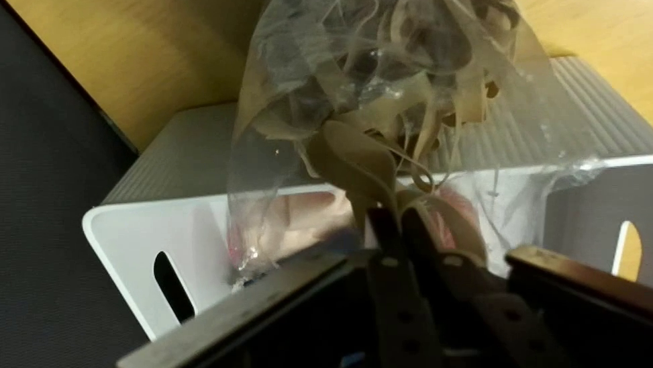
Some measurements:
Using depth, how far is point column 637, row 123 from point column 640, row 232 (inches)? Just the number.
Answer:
3
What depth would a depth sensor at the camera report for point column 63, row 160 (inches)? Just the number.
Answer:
18
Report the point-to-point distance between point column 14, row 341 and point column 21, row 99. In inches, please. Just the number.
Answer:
8
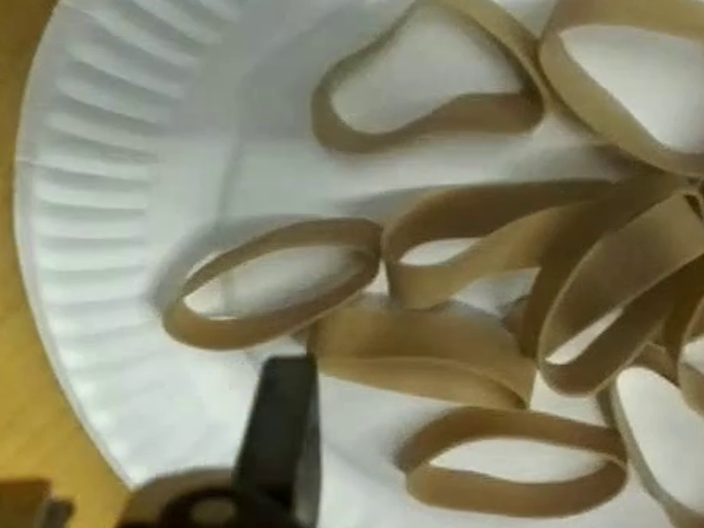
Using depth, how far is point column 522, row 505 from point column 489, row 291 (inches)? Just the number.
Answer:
2
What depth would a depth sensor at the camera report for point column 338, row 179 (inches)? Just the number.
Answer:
10
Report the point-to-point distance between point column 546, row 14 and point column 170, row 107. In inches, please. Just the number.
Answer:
3
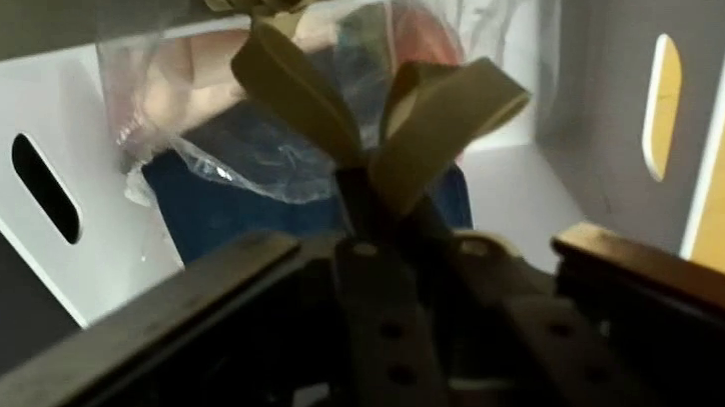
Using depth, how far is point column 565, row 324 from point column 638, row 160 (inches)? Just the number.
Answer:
16
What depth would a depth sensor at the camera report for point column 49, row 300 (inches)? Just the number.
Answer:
21
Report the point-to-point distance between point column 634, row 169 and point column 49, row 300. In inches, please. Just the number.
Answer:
16
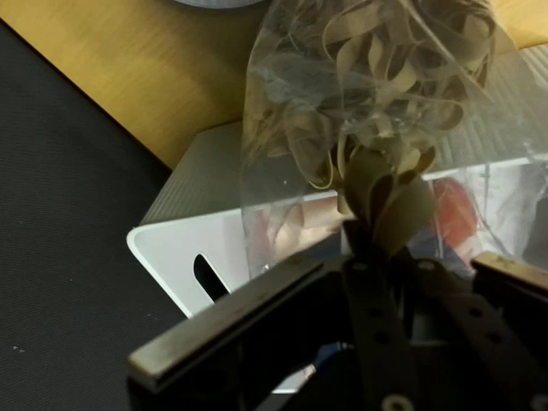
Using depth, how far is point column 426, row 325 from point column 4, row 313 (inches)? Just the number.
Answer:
15
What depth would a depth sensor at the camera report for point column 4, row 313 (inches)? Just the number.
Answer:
14
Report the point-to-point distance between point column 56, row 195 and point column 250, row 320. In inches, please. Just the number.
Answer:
15
